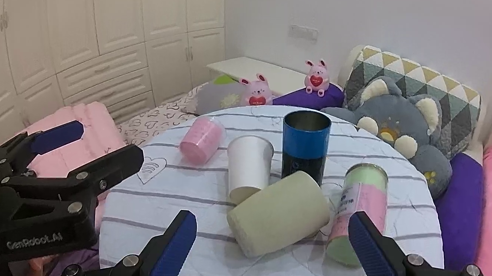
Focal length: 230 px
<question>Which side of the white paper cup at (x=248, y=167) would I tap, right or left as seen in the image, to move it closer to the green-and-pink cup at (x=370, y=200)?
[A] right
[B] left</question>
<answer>[B] left</answer>
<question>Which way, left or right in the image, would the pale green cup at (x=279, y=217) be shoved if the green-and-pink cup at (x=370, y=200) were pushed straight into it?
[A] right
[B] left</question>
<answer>[B] left</answer>
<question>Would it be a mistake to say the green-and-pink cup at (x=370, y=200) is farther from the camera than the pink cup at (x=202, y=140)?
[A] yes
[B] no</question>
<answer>[A] yes</answer>
